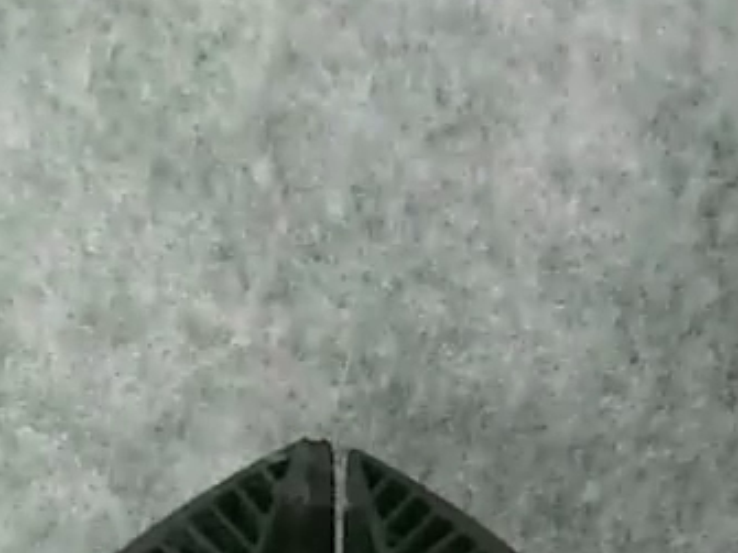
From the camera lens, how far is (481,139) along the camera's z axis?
0.142 metres

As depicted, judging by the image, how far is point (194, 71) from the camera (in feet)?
0.467

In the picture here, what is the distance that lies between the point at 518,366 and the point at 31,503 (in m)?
0.069

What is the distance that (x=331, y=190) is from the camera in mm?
141

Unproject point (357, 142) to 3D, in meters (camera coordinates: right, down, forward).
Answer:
(-0.002, -0.019, 0.142)

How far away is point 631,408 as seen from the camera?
0.138 metres

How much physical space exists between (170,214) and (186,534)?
0.158ft

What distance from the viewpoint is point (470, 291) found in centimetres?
13.9

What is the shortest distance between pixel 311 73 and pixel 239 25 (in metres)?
0.012

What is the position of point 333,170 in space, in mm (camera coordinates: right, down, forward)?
(-5, -15, 141)

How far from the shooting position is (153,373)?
0.451 feet

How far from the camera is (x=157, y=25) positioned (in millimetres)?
143

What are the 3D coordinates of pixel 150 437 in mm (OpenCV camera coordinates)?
(-30, 22, 136)

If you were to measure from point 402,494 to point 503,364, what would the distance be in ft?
0.087

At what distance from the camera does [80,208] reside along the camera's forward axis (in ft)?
0.458

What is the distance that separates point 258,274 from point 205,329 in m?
0.011

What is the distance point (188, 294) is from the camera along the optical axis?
13.9cm
